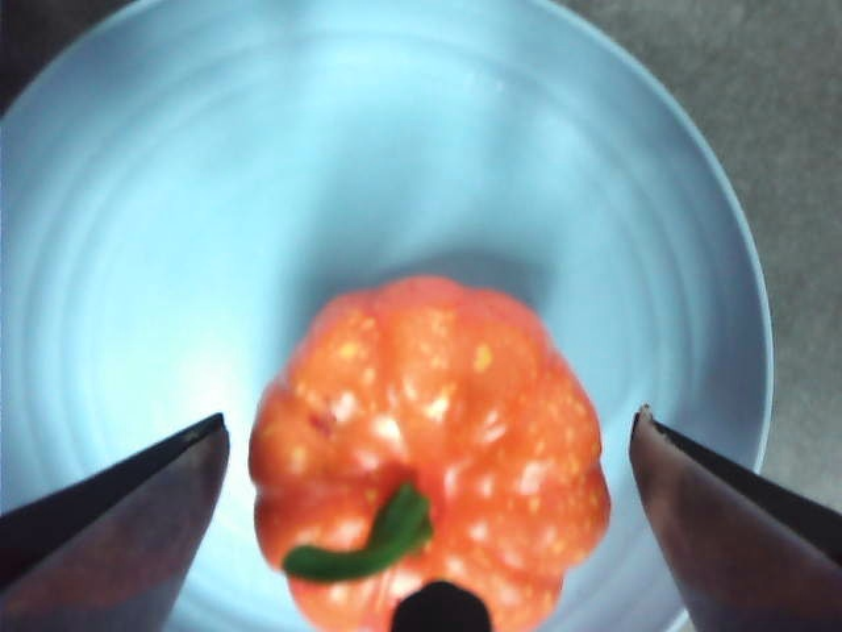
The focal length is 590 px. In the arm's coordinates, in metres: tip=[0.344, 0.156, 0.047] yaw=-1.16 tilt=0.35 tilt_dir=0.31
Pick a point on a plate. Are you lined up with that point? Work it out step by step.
Plate: pixel (220, 165)
Where the gripper would land: (431, 428)
Offset right in the picture ≈ -0.056 m
Offset up in the picture ≈ 0.065 m
Picture right, in the arm's axes = (cos(yaw), sin(yaw)) = (cos(-1.16), sin(-1.16)) = (0.399, -0.917)
Picture up, in the arm's axes = (-sin(yaw), cos(yaw)) = (0.917, 0.399)
Move = offset right × picture right + offset up × picture up = -0.056 × (0.399, -0.917) + 0.065 × (0.917, 0.399) = (0.037, 0.077) m
Goal = tip + move = (0.344, 0.156) + (0.037, 0.077) = (0.381, 0.233) m
Length of the move = √(0.037² + 0.077²) = 0.085 m
Lined up (within 0.02 m)? 0.085 ≥ 0.02, so no
